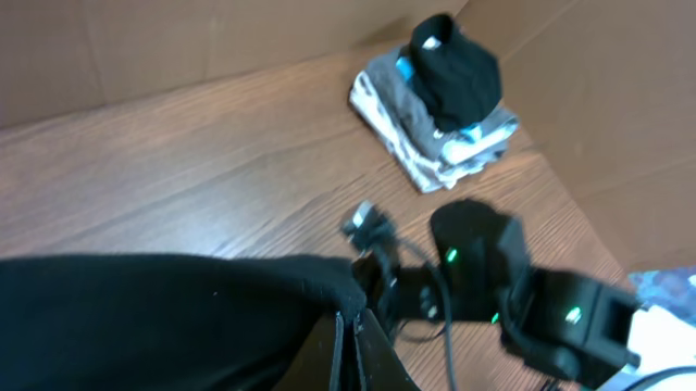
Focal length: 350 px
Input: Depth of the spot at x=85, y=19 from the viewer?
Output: About 36.2 centimeters.
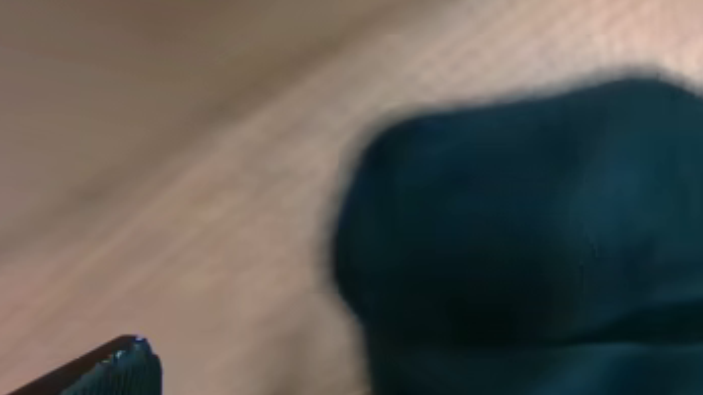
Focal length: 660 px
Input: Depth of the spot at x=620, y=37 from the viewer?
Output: About 21.4 centimeters.
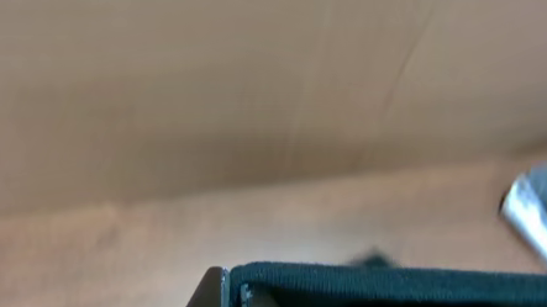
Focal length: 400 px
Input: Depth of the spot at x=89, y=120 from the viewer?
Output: About 49.1 centimeters.
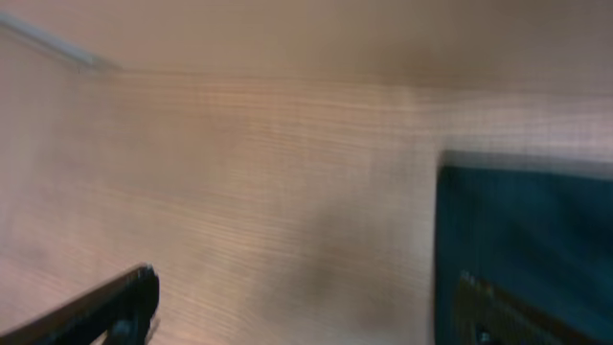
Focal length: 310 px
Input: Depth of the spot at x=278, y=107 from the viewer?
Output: About 31.2 centimeters.
